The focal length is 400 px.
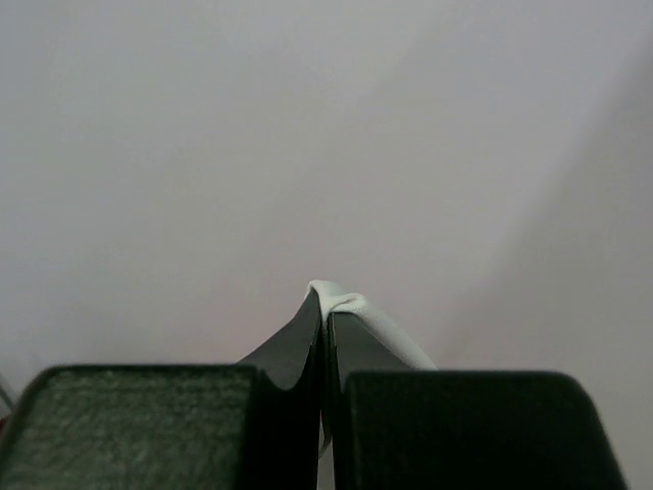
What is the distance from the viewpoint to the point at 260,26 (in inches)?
14.17

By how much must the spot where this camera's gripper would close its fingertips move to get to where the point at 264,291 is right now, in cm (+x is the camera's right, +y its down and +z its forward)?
(-7.3, 3.2, 30.0)

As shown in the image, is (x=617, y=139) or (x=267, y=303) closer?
(x=617, y=139)

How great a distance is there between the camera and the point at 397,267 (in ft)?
1.296

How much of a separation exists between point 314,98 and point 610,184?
26.1cm

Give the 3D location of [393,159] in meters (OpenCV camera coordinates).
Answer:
(0.057, -0.081, 0.365)

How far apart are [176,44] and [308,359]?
40.5 centimetres

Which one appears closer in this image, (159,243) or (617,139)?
(617,139)

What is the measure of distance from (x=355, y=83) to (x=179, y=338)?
378 mm

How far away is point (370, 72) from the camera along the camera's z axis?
1.136 ft

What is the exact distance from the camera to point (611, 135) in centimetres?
30.7

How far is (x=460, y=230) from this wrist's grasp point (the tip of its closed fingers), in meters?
0.249

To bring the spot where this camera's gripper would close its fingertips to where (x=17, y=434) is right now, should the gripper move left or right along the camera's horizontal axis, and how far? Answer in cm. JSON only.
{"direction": "left", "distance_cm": 2.3}

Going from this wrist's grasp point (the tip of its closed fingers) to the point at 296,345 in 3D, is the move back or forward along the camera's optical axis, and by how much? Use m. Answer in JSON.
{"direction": "back", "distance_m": 0.056}

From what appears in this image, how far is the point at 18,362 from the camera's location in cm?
64.4

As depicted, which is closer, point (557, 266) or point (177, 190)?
point (557, 266)

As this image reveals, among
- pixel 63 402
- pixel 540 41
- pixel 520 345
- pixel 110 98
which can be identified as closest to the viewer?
pixel 63 402

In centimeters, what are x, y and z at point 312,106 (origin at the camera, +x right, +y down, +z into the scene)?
(-1.7, -13.2, 37.1)

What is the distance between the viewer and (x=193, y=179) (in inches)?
16.95

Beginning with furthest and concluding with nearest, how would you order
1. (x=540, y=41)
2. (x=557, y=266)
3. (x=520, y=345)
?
1. (x=520, y=345)
2. (x=557, y=266)
3. (x=540, y=41)

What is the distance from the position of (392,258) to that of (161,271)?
0.280m

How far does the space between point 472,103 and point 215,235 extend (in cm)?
29.0

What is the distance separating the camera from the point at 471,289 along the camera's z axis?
0.382m

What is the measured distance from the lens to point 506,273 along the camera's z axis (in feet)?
1.205

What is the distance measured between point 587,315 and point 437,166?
0.194m

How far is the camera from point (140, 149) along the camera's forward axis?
0.438 metres

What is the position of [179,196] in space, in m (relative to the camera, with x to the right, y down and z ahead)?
(-0.169, -0.057, 0.442)
